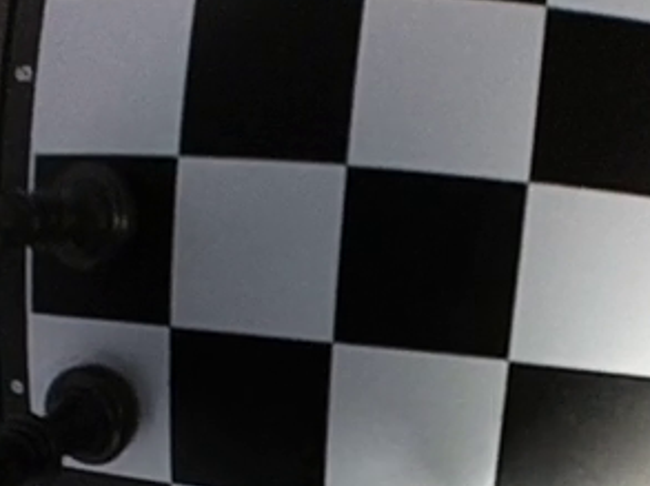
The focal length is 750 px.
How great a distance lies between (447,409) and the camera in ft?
0.428

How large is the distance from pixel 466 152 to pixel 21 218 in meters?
0.074

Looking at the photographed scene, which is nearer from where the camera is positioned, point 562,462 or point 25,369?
point 562,462

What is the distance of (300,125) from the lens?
0.133m

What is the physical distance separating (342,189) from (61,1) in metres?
0.070

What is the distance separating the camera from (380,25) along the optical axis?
0.129m

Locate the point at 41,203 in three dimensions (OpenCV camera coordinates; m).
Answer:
(-0.047, -0.008, 0.118)

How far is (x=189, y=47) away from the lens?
13.6 centimetres

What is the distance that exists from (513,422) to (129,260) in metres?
0.078

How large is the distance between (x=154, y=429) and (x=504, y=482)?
0.069m

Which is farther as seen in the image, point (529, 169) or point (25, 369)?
point (25, 369)

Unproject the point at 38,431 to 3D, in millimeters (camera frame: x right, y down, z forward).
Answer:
(-49, 30, 118)

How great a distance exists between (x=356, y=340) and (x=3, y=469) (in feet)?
0.212

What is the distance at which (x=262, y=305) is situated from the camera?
0.446 ft

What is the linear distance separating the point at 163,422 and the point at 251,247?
3.9cm

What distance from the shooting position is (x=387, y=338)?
0.132 metres

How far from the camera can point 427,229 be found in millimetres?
129

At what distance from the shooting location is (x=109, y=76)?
0.139 m

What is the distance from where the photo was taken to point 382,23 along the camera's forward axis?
12.9 centimetres

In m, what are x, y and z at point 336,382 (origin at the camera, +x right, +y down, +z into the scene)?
(0.002, 0.025, 0.134)
